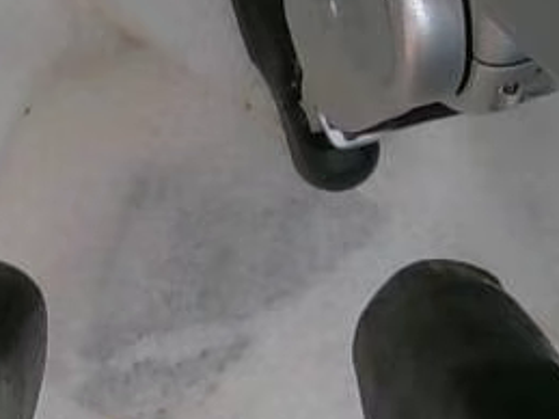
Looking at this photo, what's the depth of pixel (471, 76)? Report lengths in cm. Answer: 25.4 centimetres, roughly.
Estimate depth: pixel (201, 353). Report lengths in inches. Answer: Its depth is about 24.6 inches.
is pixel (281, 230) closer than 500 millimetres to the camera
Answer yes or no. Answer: No
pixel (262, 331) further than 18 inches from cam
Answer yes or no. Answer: Yes
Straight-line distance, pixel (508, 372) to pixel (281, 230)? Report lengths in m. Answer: Roughly 0.531 metres.
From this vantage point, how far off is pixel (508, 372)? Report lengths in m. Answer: I'd estimate 0.083 metres.
